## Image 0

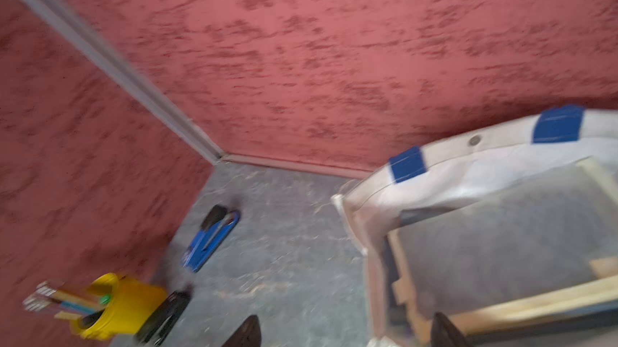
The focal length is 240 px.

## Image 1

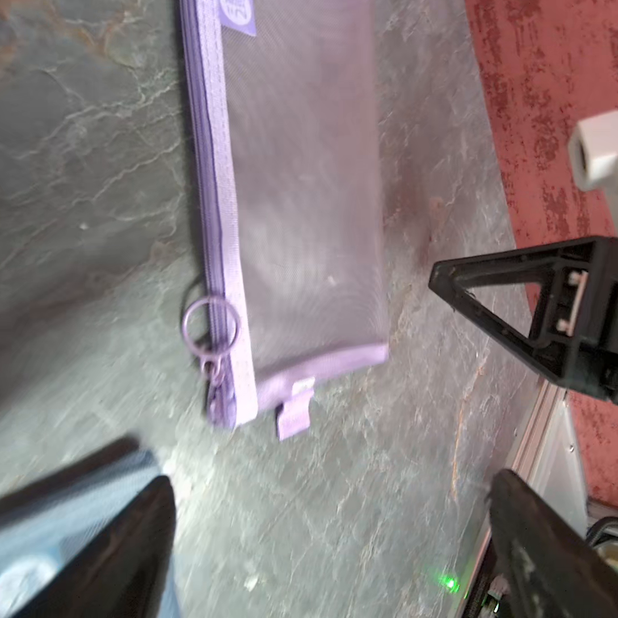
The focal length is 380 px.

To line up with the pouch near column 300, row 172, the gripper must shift left.
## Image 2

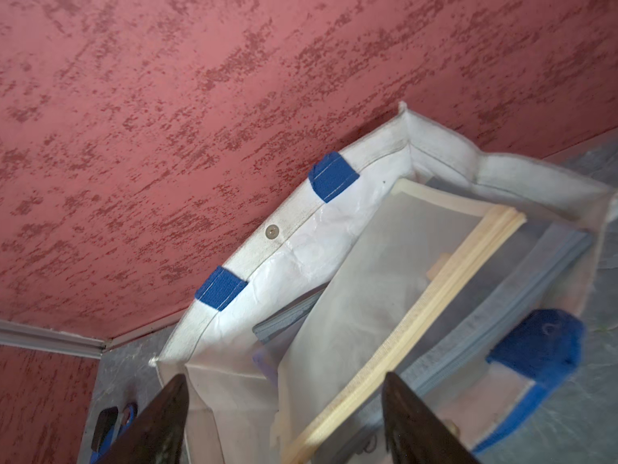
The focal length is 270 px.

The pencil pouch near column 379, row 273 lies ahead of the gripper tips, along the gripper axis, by 129 mm.
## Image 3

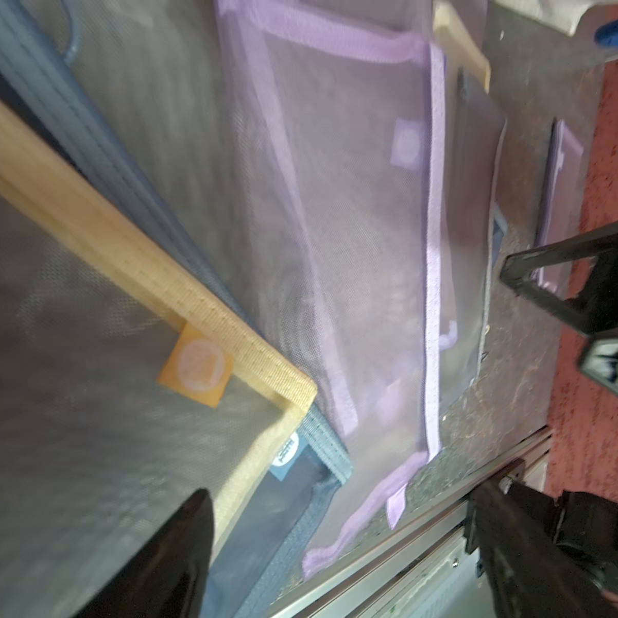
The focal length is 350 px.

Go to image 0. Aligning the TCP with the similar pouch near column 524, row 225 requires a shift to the right.
